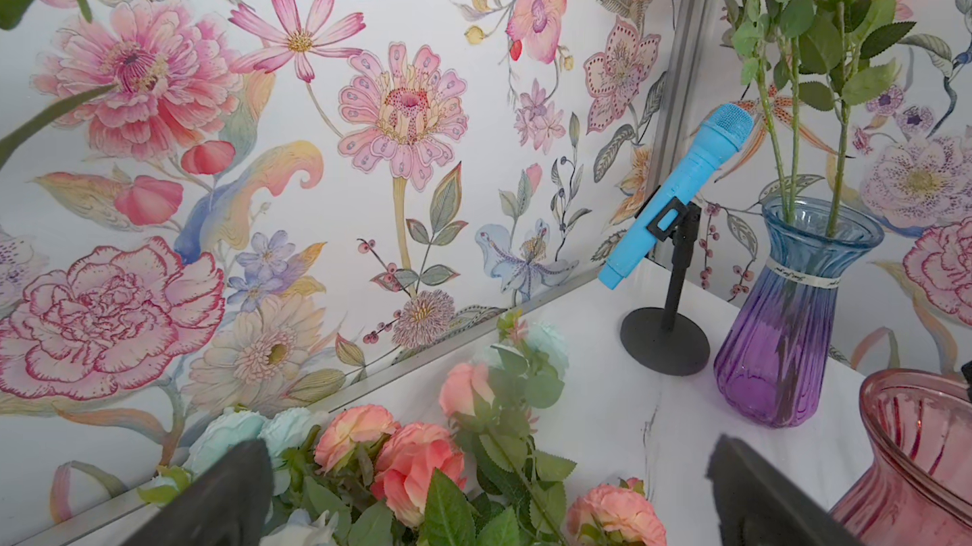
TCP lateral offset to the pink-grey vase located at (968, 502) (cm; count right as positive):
+22.6
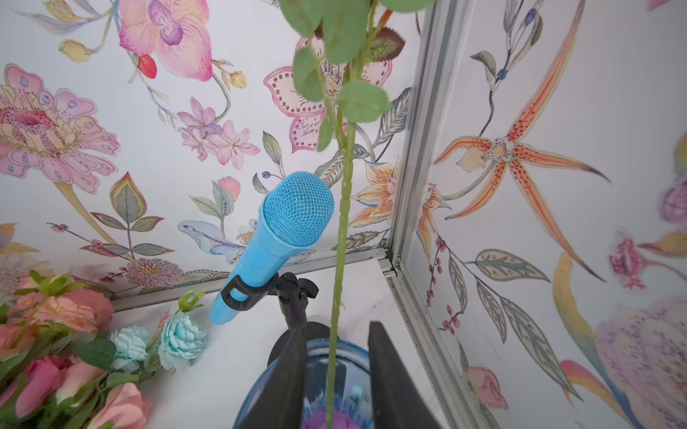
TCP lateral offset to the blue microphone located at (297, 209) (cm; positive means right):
-2.6
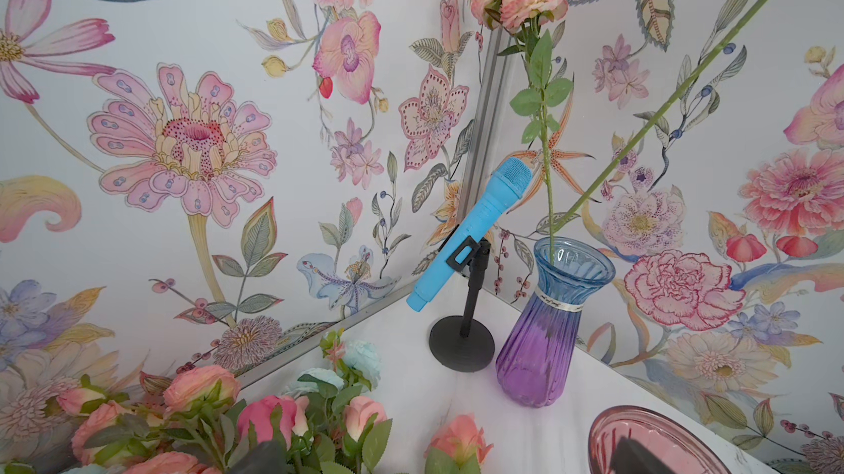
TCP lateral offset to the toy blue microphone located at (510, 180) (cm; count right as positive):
+7.5
